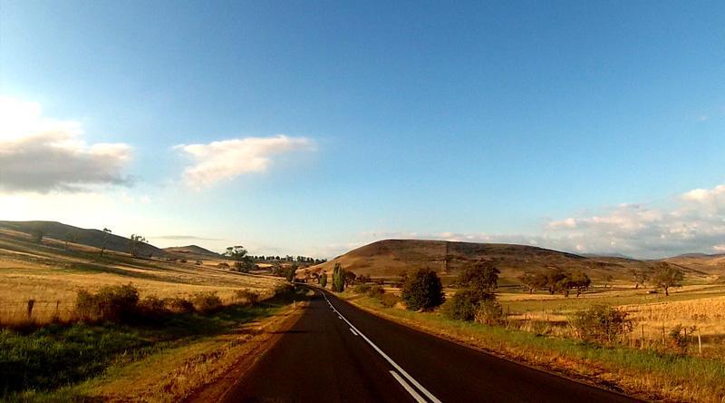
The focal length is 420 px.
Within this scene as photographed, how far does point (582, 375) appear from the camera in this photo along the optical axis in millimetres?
12305

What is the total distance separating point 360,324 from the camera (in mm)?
31094

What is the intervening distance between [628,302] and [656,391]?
74.3 metres

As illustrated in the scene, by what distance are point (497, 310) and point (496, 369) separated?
16406 millimetres

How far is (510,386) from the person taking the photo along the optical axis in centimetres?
1052

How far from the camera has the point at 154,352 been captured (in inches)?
715

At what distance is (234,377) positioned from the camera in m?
12.0

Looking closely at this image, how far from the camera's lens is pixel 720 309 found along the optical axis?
157 ft

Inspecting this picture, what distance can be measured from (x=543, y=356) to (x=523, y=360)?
4.15 ft

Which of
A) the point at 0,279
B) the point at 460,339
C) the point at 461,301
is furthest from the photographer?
the point at 0,279

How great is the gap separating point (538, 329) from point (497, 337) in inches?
180

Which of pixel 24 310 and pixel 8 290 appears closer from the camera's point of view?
pixel 24 310

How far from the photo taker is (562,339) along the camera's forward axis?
766 inches

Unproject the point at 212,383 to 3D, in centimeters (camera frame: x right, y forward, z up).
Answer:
(-401, 1132, -485)

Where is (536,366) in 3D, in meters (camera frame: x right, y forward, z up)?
(5.62, 13.72, -5.32)

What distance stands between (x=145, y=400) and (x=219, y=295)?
151 feet

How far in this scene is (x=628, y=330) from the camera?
77.2ft

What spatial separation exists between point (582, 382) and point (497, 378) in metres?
2.16

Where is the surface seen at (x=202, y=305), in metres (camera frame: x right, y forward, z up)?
(-12.87, 34.09, -8.35)

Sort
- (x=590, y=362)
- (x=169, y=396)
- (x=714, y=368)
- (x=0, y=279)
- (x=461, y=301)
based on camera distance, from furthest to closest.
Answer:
(x=0, y=279)
(x=461, y=301)
(x=590, y=362)
(x=714, y=368)
(x=169, y=396)

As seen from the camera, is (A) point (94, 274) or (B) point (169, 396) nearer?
(B) point (169, 396)

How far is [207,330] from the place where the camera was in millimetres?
26516

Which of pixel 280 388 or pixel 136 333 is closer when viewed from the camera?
pixel 280 388
